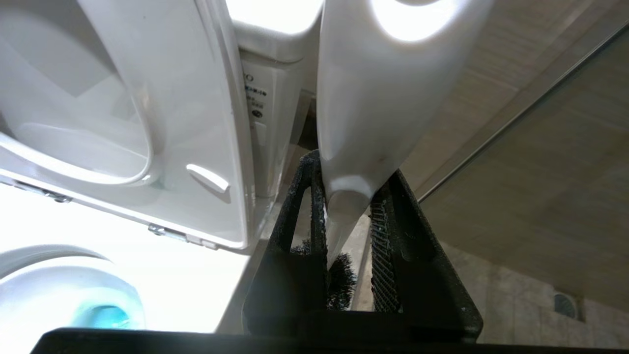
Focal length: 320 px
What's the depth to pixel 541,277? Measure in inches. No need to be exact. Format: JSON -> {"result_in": 36}
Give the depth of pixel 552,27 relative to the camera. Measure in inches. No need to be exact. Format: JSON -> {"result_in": 14}
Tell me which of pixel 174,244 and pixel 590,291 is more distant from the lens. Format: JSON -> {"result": "pixel 590,291"}
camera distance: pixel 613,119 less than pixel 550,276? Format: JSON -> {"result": true}
